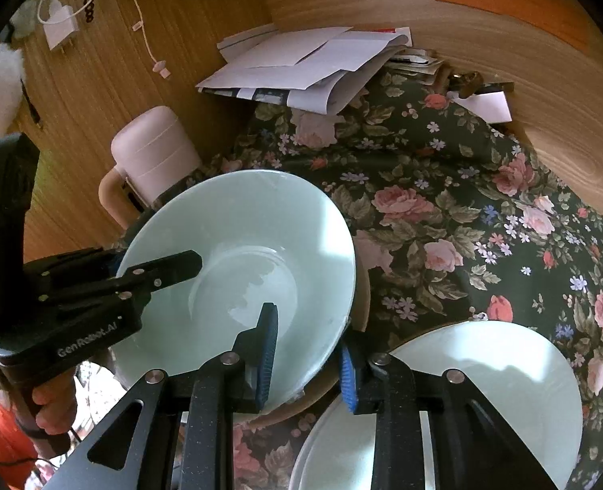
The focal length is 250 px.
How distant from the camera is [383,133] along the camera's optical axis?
218mm

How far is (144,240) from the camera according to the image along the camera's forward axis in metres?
0.147

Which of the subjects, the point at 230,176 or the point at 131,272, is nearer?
the point at 131,272

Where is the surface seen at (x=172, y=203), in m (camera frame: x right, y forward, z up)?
(-0.090, 0.155, 0.030)

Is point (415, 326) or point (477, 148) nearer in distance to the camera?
point (415, 326)

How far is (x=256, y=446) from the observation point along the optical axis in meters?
0.124

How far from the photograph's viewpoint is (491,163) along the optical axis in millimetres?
191

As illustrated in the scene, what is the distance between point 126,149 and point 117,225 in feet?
0.407

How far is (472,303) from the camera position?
0.154 m

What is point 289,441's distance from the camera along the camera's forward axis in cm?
12.1

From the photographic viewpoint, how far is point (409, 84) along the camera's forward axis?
17.4 centimetres

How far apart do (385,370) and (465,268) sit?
5.90 inches

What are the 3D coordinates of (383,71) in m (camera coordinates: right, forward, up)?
(0.075, 0.179, 0.161)

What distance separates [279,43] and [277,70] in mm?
107

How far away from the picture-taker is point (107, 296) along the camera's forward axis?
0.295 ft

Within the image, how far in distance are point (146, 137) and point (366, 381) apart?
0.252 meters

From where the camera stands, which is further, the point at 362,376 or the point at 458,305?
the point at 458,305
